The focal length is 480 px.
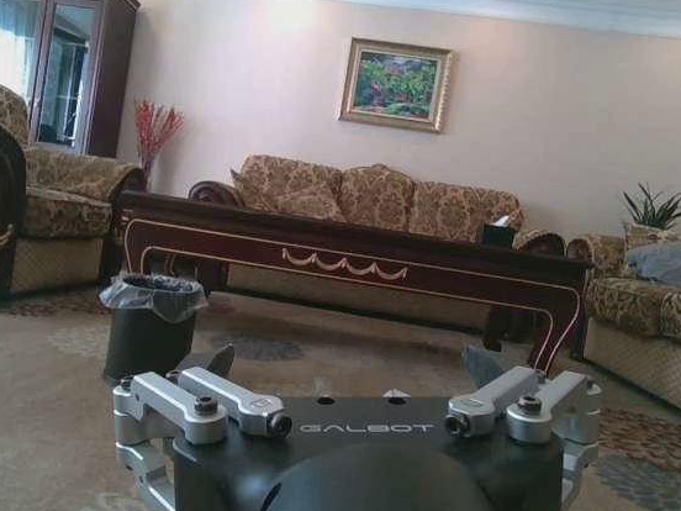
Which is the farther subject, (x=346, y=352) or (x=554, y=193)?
(x=554, y=193)

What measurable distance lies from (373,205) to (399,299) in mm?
933

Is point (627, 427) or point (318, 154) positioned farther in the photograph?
point (318, 154)

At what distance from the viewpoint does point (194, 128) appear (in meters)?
3.89

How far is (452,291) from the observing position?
68.26 inches

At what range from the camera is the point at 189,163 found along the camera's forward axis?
12.796 feet

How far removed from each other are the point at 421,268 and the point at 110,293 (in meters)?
1.02

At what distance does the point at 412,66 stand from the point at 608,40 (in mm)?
1486

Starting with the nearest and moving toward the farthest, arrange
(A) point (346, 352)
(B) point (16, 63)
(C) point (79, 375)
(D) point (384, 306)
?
(C) point (79, 375) → (A) point (346, 352) → (D) point (384, 306) → (B) point (16, 63)

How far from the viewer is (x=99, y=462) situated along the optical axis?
860mm

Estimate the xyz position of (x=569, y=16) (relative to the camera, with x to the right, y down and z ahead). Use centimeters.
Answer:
(174.8, -182.7, 367.7)

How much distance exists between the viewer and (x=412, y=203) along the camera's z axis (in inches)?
138.66

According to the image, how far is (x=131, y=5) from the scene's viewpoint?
12.381ft

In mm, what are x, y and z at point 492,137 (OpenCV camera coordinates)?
(1173, -911, 3740)

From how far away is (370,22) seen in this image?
377.4 centimetres

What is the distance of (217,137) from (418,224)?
177.6 cm

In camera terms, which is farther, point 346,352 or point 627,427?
point 346,352

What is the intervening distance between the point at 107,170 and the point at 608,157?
3471 millimetres

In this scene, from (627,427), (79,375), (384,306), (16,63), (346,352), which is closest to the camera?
(79,375)

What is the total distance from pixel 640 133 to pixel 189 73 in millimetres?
3551

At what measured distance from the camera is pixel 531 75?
3.71 m

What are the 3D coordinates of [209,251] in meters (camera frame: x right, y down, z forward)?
(-0.488, -0.017, 1.782)

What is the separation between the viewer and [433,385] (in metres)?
1.69
